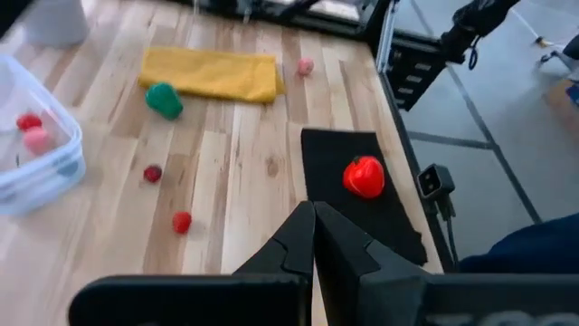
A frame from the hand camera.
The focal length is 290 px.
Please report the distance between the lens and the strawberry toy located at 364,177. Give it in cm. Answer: 42 centimetres from the camera.
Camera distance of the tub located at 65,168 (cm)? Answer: About 32 centimetres.
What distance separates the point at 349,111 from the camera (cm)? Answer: About 57 centimetres.
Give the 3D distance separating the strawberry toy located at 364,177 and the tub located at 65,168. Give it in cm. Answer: ~37 centimetres
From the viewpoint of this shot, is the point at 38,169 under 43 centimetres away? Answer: yes
